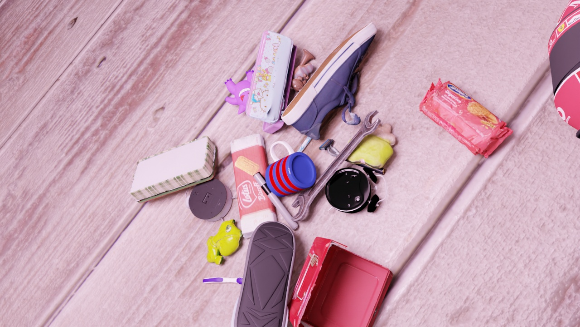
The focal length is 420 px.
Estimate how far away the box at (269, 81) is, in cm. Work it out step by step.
Endpoints: (281, 35), (263, 130)
Physical span: about 21.8 cm
Apparent span = sqrt((281 - 263)^2 + (130 - 35)^2) = 97 px
Depth = focal length * physical span / apparent span = 420 * 21.8 / 97 = 94.4 cm
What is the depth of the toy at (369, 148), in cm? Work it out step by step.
Endpoints: (388, 124), (357, 162)
Physical span: about 9.8 cm
Apparent span = sqrt((388 - 357)^2 + (162 - 124)^2) = 49 px
Depth = focal length * physical span / apparent span = 420 * 9.8 / 49 = 84.0 cm
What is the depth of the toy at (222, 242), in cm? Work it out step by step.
Endpoints: (237, 227), (208, 261)
Physical span: about 9.7 cm
Apparent span = sqrt((237 - 208)^2 + (261 - 227)^2) = 45 px
Depth = focal length * physical span / apparent span = 420 * 9.7 / 45 = 90.5 cm
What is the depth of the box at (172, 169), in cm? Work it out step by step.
Endpoints: (130, 186), (215, 154)
Physical span: about 21.1 cm
Apparent span = sqrt((215 - 130)^2 + (186 - 154)^2) = 91 px
Depth = focal length * physical span / apparent span = 420 * 21.1 / 91 = 97.4 cm
